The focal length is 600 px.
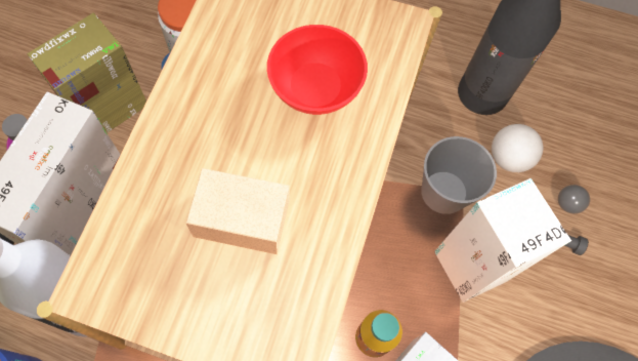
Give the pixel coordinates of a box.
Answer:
[500, 240]

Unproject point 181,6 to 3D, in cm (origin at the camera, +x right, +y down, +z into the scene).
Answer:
(-19.2, -24.4, 82.8)

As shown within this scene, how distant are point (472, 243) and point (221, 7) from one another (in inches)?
15.01

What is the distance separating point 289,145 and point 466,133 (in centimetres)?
39.2

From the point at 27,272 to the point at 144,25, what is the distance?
508 millimetres

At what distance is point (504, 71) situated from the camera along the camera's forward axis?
792 mm

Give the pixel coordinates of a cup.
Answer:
[457,174]

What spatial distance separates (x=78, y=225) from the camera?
2.366ft

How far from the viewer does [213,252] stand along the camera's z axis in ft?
1.769

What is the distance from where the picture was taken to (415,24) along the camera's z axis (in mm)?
640

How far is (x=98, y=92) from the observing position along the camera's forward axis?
77.7cm

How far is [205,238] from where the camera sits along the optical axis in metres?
0.538

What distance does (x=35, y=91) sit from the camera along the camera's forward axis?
0.882 m

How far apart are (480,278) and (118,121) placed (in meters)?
0.541

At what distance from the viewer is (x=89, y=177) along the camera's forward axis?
702mm

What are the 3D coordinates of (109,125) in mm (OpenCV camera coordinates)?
(-304, -80, 851)

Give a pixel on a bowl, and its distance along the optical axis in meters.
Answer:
(316, 69), 0.610 meters
